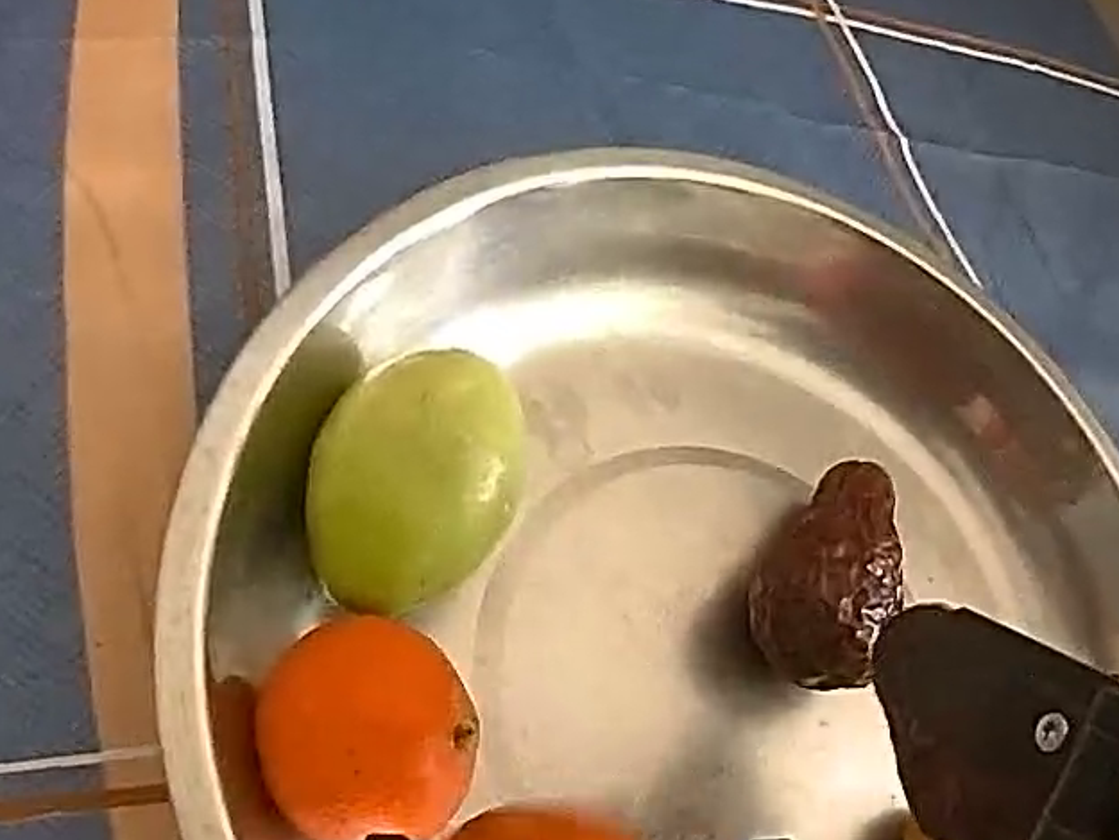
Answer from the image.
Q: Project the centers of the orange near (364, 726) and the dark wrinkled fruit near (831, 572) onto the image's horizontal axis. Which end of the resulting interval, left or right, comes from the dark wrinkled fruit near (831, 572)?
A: right
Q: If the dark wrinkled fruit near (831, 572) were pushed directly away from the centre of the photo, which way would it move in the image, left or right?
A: right
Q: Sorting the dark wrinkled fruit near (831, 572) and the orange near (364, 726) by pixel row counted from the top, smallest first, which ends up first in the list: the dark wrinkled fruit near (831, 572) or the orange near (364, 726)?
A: the dark wrinkled fruit
